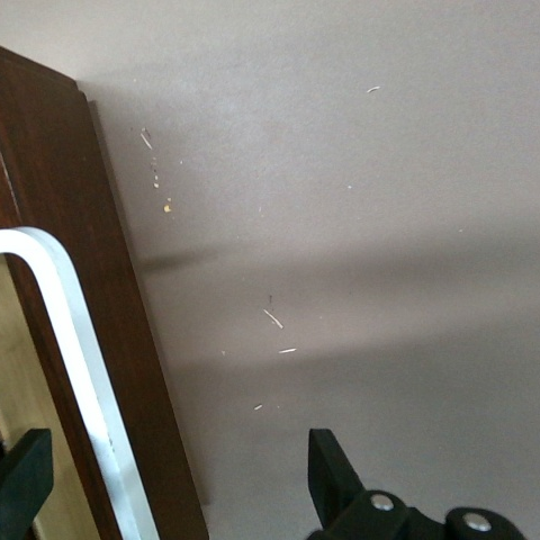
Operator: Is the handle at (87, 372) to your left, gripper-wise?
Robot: yes
